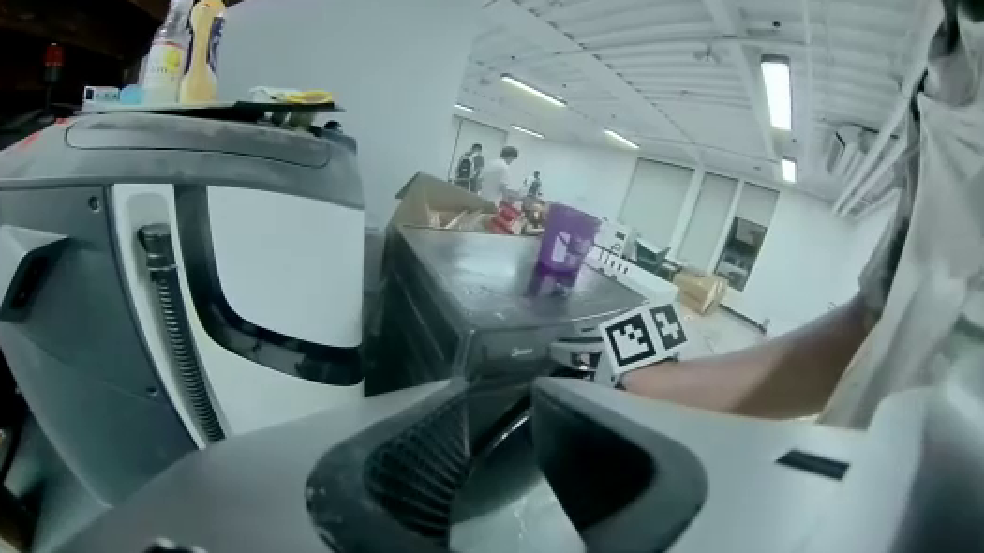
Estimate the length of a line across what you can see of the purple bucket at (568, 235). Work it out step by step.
Real size ≈ 14.2 cm
Opposite edges: (544, 233), (589, 250)
Size in pixels = √((589 - 544)² + (250 - 233)²) = 48 px
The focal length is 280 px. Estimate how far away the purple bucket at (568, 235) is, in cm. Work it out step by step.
Distance = focal length · real size / size in pixels = 280 · 14.2 / 48 = 82.8 cm
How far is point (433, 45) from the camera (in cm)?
150.1
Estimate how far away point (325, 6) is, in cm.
107.7
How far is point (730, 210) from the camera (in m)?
4.117
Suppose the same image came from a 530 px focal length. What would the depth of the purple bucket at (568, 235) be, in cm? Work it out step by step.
Distance = focal length · real size / size in pixels = 530 · 14.2 / 48 = 156.8 cm
